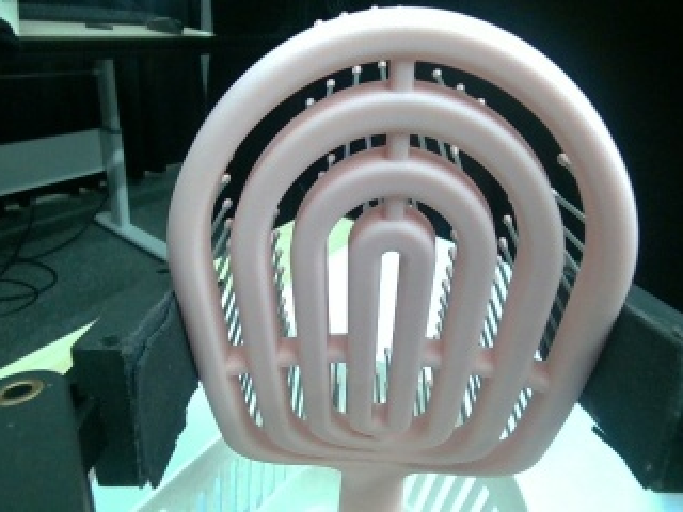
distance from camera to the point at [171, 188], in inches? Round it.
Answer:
83 in
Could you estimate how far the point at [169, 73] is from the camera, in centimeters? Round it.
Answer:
205 cm
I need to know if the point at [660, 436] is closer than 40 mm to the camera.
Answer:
no
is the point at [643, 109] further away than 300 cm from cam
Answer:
no
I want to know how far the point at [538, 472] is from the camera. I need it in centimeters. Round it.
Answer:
29 cm
